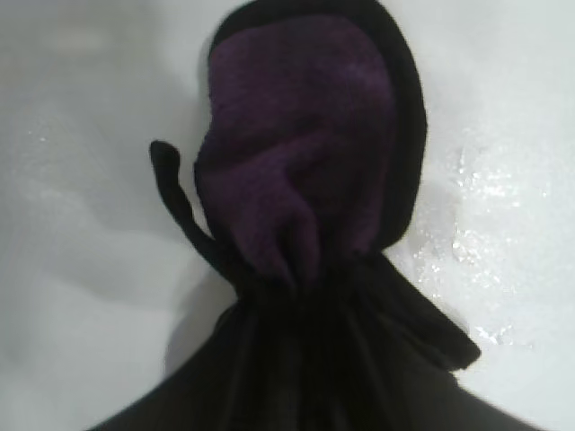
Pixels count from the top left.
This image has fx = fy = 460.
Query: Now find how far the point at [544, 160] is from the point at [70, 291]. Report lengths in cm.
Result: 19.7 cm
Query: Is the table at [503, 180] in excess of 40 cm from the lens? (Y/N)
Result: N
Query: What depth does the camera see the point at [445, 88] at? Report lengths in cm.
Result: 16.9 cm
